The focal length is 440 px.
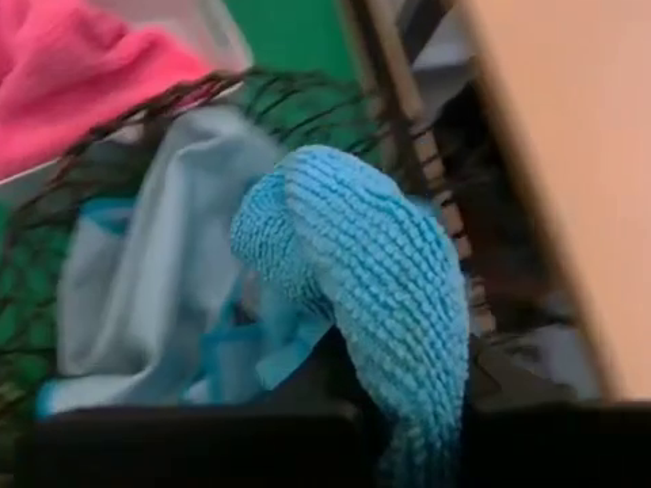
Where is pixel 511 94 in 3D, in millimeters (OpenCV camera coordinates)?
(183, -146, 424)

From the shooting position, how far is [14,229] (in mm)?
229

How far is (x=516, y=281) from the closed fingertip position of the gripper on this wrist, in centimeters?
32.7

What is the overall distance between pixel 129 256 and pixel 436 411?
0.243m

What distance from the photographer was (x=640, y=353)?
383 millimetres

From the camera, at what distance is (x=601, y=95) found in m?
0.448

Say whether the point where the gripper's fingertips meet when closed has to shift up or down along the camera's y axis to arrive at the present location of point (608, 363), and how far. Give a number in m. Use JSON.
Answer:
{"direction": "down", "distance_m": 0.086}

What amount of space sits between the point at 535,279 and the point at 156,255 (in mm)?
331

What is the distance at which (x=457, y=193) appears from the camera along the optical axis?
0.406m

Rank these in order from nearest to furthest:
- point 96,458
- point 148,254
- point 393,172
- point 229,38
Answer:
point 96,458
point 148,254
point 229,38
point 393,172

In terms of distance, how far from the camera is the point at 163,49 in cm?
28.5

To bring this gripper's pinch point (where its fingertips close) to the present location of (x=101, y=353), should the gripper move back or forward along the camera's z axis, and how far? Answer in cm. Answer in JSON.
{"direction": "forward", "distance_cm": 13.9}

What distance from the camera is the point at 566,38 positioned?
457 mm

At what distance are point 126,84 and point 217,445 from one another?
28.0cm

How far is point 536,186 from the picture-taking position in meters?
0.404

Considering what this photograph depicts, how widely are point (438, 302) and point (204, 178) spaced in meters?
0.240

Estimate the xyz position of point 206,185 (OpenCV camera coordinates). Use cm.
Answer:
(-7.5, -3.7, 28.1)

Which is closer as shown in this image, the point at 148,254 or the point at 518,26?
the point at 148,254

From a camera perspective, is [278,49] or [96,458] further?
[278,49]

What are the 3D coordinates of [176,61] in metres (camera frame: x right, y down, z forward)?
(-0.096, -0.118, 0.288)

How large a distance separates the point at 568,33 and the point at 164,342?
1.634 feet

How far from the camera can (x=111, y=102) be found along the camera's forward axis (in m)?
0.263

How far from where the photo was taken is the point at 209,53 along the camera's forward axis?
347 millimetres

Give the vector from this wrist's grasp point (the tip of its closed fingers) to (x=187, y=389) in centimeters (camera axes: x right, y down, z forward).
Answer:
(-8.9, 6.1, 13.4)

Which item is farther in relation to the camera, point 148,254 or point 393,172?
point 393,172

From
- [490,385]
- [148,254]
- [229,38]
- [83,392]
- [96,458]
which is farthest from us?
[229,38]
